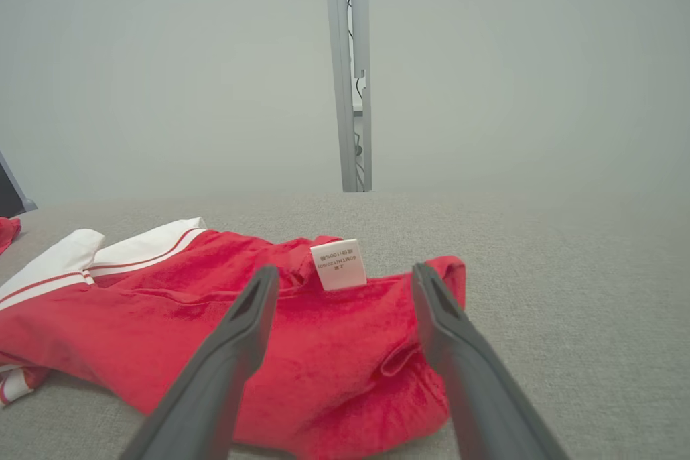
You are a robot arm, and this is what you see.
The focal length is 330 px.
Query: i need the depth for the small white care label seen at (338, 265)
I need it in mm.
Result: 175 millimeters
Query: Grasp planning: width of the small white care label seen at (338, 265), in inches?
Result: 1.0 inches
